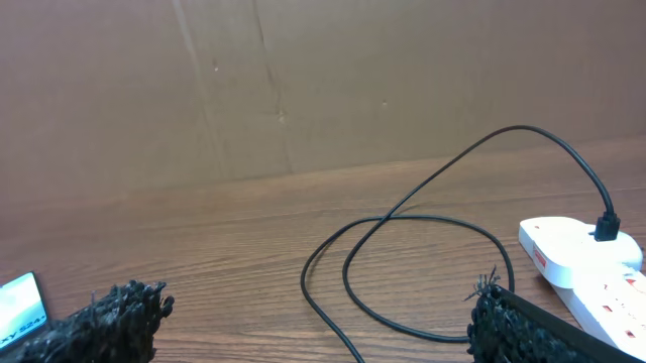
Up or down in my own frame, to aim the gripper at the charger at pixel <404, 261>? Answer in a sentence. Go down.
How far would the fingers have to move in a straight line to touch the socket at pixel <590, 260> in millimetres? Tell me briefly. Approximately 273 mm.
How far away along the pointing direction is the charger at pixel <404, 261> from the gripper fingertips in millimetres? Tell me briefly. Something like 232 mm.
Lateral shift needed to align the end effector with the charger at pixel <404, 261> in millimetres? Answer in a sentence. It comes to 95 mm right.
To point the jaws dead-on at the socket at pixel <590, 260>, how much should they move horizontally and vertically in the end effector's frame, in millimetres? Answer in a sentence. The gripper should go 215 mm right and 95 mm down.
